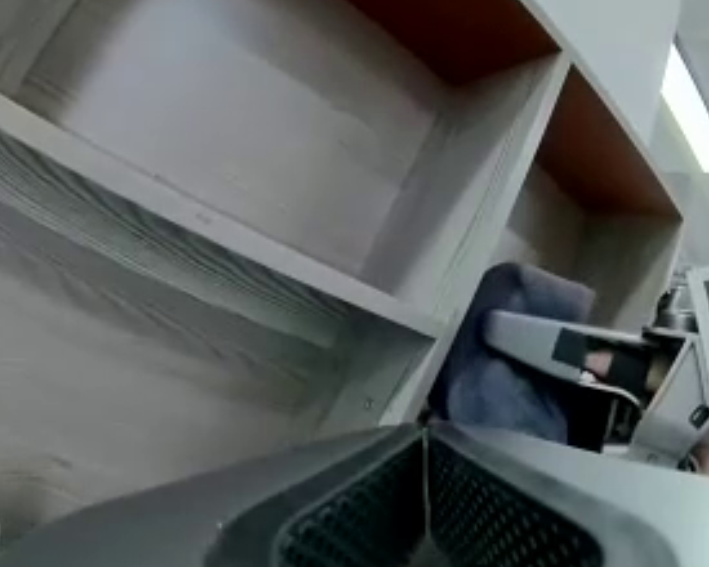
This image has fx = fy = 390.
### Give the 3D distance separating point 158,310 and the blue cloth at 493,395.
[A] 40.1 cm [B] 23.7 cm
B

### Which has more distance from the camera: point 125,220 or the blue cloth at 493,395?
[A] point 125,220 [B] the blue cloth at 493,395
A

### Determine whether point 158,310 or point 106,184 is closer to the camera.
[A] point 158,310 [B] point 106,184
B

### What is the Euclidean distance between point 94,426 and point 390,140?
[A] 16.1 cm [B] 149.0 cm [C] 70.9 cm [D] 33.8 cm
D

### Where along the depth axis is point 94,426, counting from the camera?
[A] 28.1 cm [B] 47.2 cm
A

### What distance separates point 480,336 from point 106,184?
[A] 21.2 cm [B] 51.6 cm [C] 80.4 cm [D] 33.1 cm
A

